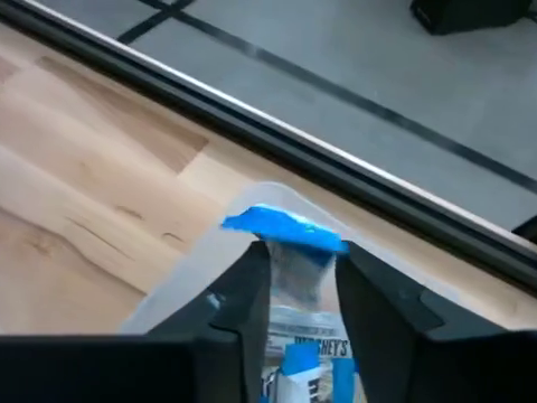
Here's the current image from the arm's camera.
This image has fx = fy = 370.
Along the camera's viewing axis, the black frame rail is 247 mm out.
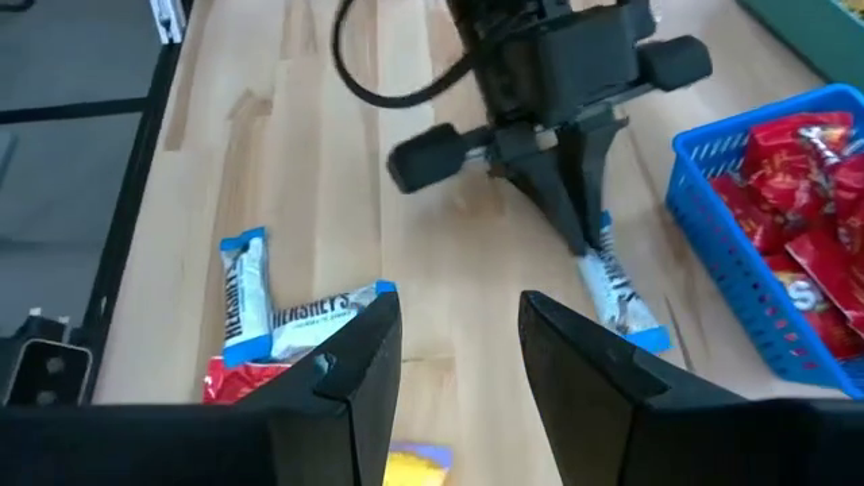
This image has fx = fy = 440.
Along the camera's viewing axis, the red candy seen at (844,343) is 228 mm out.
